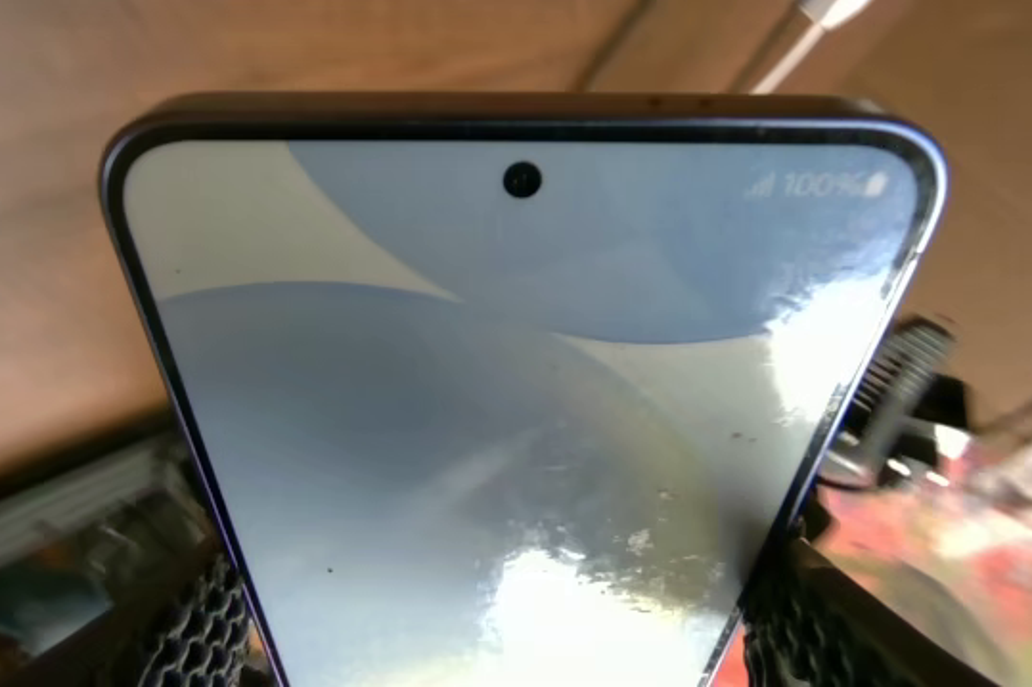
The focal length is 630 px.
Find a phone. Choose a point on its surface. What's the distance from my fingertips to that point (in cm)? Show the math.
Where the fingertips would meet: pixel (468, 563), depth ≈ 9.5 cm
Phone: pixel (517, 307), depth ≈ 6.5 cm
Forward = object depth − fingertip depth = 6.5 − 9.5 = -3.0 cm
Right of the fingertips ≈ 0.5 cm
Down from the fingertips ≈ -3.8 cm
Total distance = √(forward² + right² + down²) = √((-3.0)² + 0.5² + (-3.8)²) = 4.9 cm
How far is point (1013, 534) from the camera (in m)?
0.799
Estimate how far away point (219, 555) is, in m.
0.087
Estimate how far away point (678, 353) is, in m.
0.069
